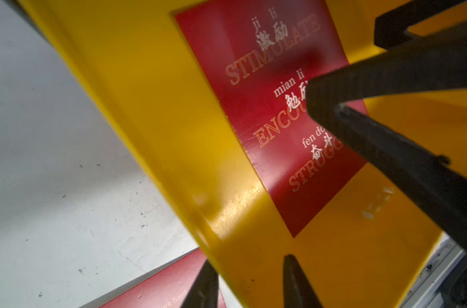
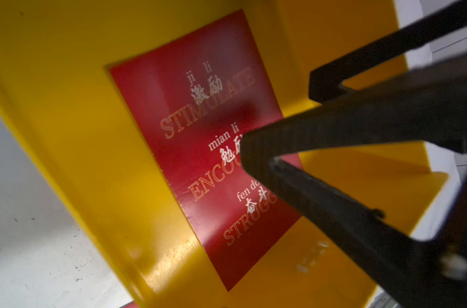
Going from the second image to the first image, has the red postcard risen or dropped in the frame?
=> risen
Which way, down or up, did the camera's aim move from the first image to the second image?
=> up
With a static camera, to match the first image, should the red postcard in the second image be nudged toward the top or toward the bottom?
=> toward the top
